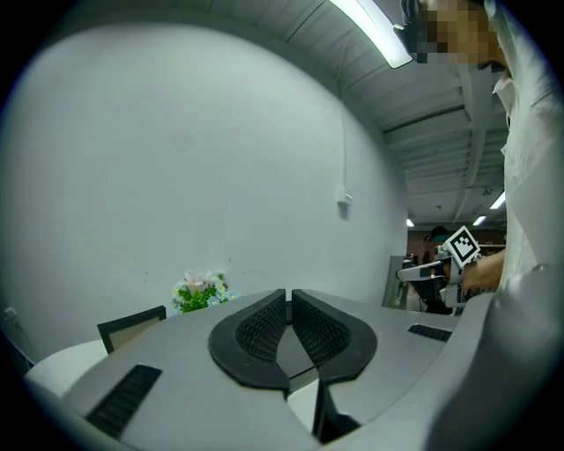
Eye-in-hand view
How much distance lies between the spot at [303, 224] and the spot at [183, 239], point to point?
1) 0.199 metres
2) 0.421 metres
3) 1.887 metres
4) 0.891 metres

2)

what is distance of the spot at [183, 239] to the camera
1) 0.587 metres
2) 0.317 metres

2)

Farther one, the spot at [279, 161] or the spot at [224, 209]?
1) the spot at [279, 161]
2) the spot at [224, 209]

1)

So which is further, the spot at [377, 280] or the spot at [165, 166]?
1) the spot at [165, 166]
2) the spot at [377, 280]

2)

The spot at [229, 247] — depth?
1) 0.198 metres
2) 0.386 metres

2)

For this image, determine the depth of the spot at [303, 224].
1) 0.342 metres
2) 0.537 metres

2)

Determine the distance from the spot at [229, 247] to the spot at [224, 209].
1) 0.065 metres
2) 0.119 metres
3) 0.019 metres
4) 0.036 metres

2)

